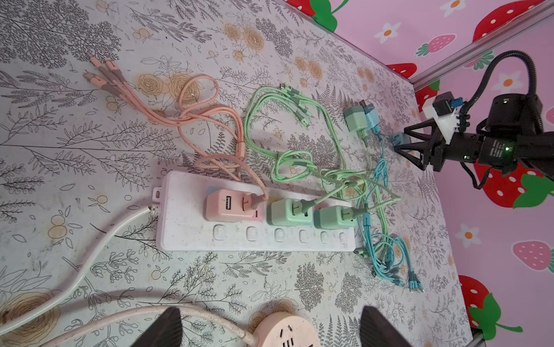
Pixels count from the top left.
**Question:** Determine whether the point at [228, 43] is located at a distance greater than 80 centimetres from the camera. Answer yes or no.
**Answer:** No.

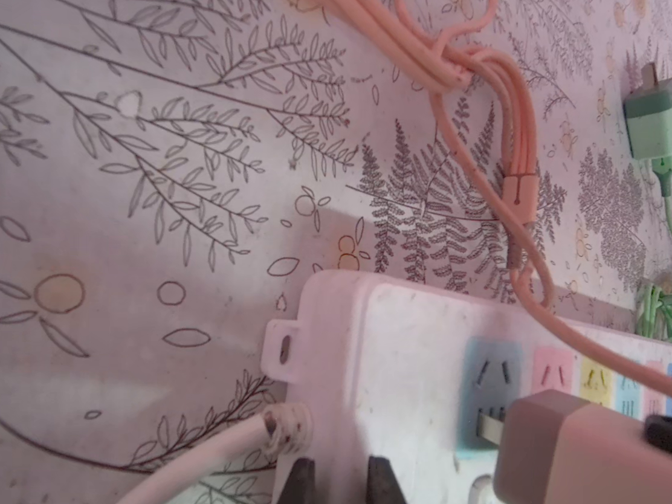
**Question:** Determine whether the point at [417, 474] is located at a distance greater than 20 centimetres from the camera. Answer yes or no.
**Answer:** No.

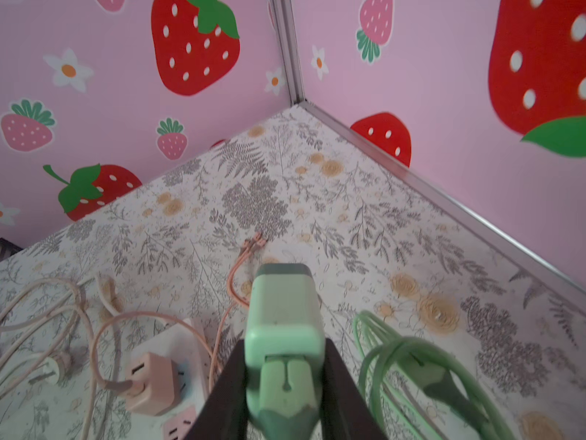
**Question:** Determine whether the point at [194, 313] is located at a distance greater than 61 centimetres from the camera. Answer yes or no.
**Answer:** No.

